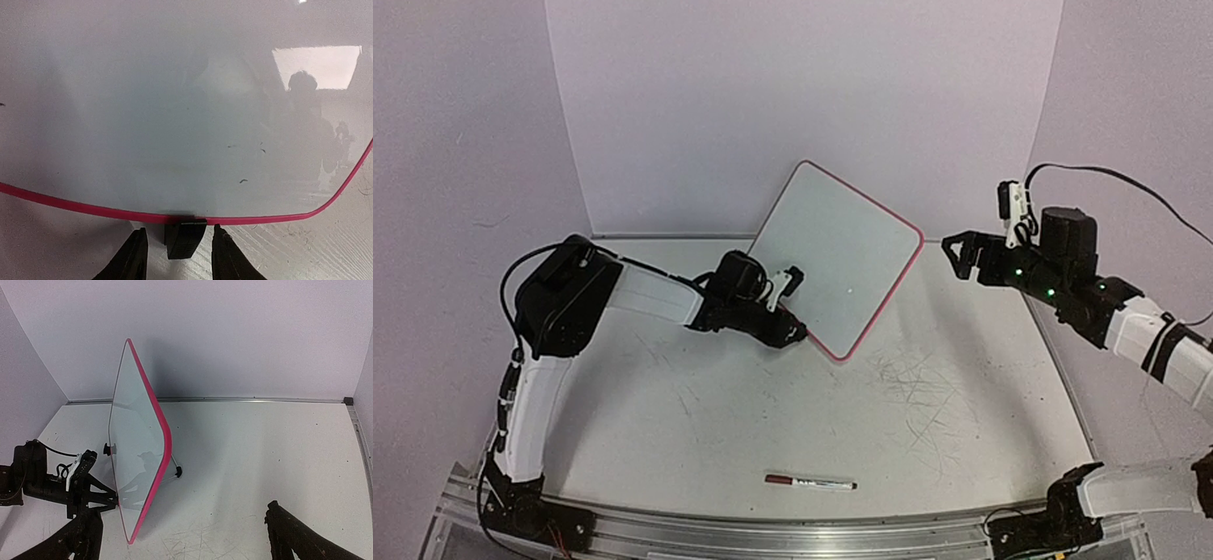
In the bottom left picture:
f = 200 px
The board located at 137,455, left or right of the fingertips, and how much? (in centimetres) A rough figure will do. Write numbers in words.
left by six centimetres
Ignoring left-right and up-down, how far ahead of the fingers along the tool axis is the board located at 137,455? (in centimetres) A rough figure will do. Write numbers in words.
sixteen centimetres
